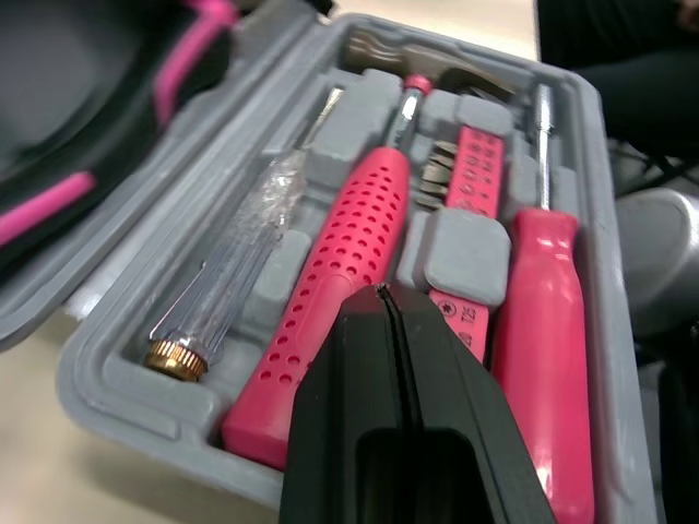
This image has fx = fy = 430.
[request] Work out whether the tool case at pixel [109, 399] or the tester screwdriver at pixel [235, 272] is the more distant one. Use a full sentence.
[reply] Of the tool case at pixel [109, 399] and the tester screwdriver at pixel [235, 272], the one with the larger depth is the tester screwdriver.
[request] From pixel [454, 243], how far is pixel [269, 63]? No need to be exact. Use a full sentence.
[reply] A straight line from pixel [454, 243] to pixel [269, 63] would be 4 in long.
[request] How far back from the lens is the hammer at pixel [351, 247]? No need to be exact. Use a full sentence.
[reply] Along the camera's viewing axis, the hammer at pixel [351, 247] is 4 in out.
[request] Estimate the distance between the camera and pixel [300, 27]. No need to be exact. Use a full sentence.
[reply] From the viewpoint of this photo, pixel [300, 27] is 7 in away.
